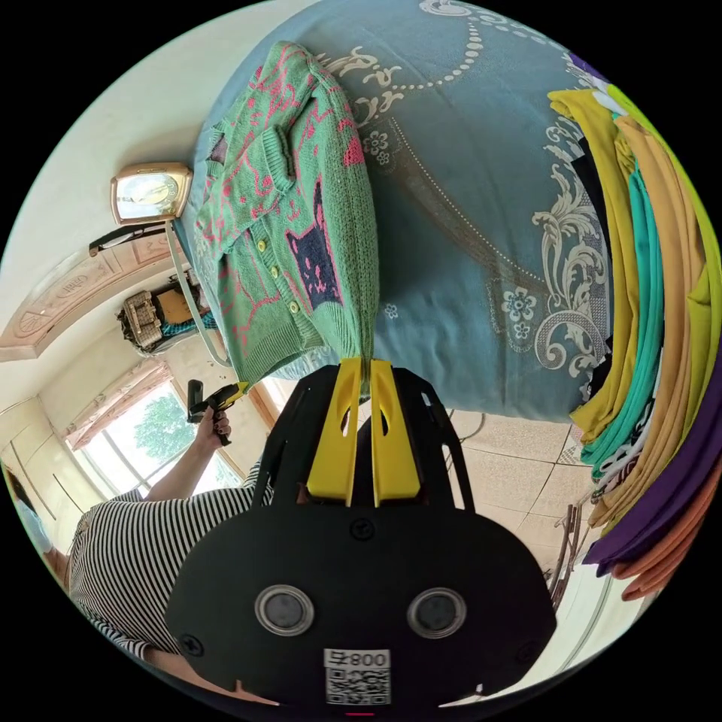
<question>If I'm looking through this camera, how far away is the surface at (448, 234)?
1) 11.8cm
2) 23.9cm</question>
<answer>2</answer>
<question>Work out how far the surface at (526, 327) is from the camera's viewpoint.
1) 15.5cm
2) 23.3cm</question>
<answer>2</answer>
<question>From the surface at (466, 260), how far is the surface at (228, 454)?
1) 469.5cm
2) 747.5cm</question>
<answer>1</answer>
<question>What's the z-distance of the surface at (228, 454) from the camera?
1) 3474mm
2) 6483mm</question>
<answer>1</answer>
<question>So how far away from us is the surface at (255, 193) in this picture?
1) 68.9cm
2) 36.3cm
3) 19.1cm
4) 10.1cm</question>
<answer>2</answer>
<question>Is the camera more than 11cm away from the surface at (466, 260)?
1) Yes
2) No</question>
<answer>1</answer>
